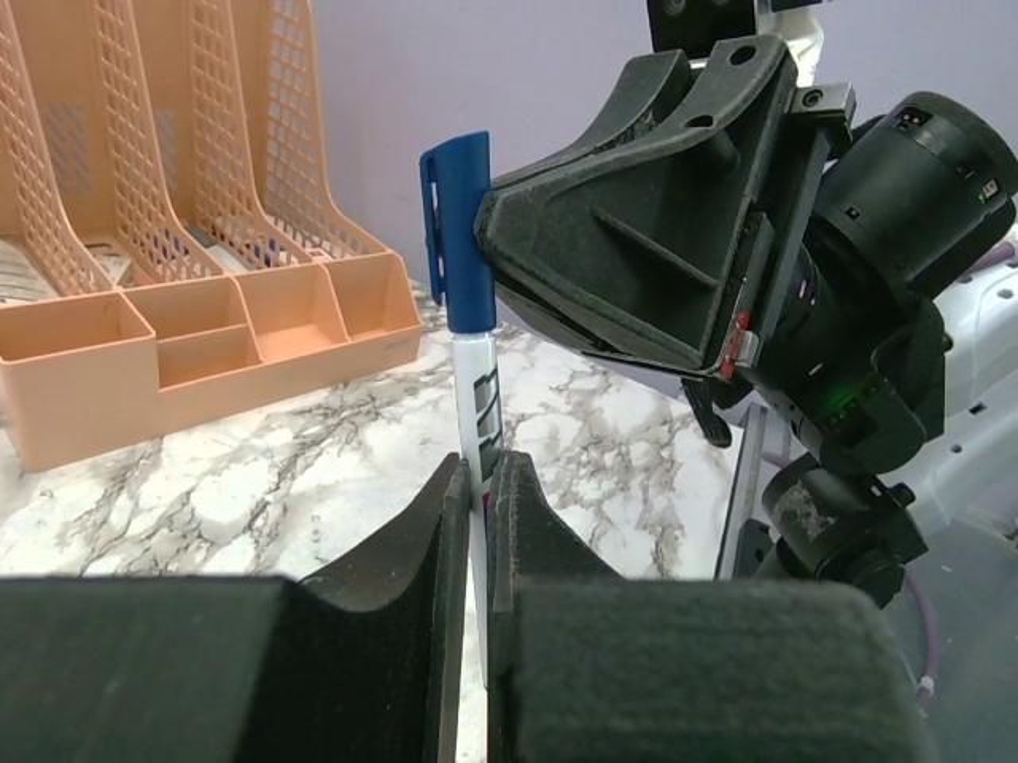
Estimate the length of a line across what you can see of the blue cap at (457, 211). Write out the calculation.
Actual size ≈ 4.0 cm
Edges: (454, 138), (462, 333)
Size in the image = √((462 - 454)² + (333 - 138)²) = 195 px
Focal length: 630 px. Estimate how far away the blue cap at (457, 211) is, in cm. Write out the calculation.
Distance from the camera = focal length × actual size / size in the image = 630 × 4.0 / 195 = 12.9 cm
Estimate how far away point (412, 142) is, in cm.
72.9
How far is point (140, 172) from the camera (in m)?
0.56
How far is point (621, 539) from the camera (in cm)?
49.3
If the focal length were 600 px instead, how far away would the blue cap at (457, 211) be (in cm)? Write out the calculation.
Distance from the camera = focal length × actual size / size in the image = 600 × 4.0 / 195 = 12.3 cm
